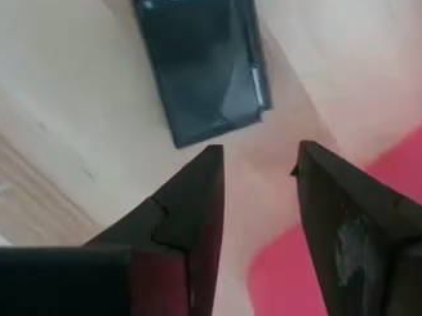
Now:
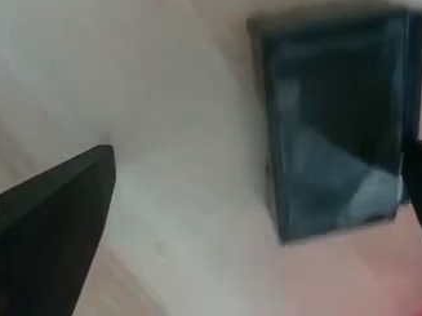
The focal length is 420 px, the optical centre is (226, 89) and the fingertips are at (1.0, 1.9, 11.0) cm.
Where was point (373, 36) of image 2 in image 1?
out of view
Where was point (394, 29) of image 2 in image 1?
out of view
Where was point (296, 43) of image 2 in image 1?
out of view
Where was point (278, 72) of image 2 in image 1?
[147, 16]
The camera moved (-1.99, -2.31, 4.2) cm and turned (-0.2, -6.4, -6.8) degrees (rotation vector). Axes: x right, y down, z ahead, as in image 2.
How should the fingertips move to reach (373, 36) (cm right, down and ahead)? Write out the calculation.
Match in image 1: out of view, so can't triangulate
Depth by eye ≈ 9.5 cm
Right of the camera = (x - centre x) × depth / focal length = (373 - 226) × 9.5 / 420 = 3.3 cm
Down from the camera = (y - centre y) × depth / focal length = (36 - 89) × 9.5 / 420 = -1.2 cm
From the fingertips = (right, down, depth) - fingertips = (3.3, -1.2, 9.5) - (1.0, 1.9, 11.0) = (2.3, -3.1, -1.5) cm
Is that point where the fingertips would close? no
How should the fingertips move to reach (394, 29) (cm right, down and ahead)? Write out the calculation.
Match in image 1: out of view, so can't triangulate
Depth by eye ≈ 9.5 cm
Right of the camera = (x - centre x) × depth / focal length = (394 - 226) × 9.5 / 420 = 3.8 cm
Down from the camera = (y - centre y) × depth / focal length = (29 - 89) × 9.5 / 420 = -1.4 cm
From the fingertips = (right, down, depth) - fingertips = (3.8, -1.4, 9.5) - (1.0, 1.9, 11.0) = (2.8, -3.3, -1.5) cm
Is that point where the fingertips would close? no
